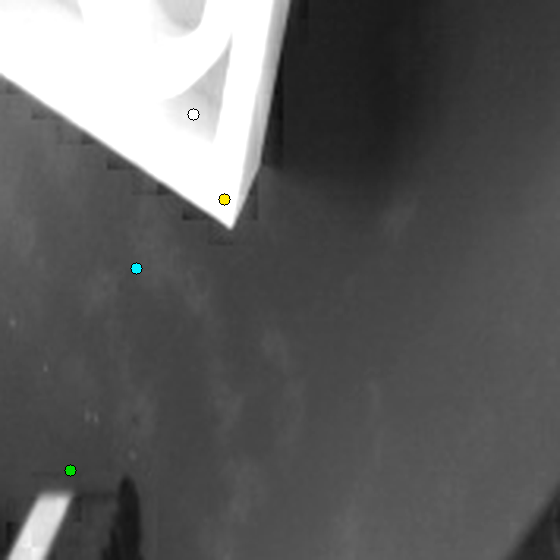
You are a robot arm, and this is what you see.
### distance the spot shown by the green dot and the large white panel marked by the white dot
87 millimetres

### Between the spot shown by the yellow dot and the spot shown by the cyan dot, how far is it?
53 millimetres

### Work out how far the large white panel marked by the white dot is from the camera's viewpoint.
122 millimetres

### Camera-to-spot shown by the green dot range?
168 millimetres

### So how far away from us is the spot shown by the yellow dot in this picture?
108 millimetres

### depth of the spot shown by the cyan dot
151 millimetres

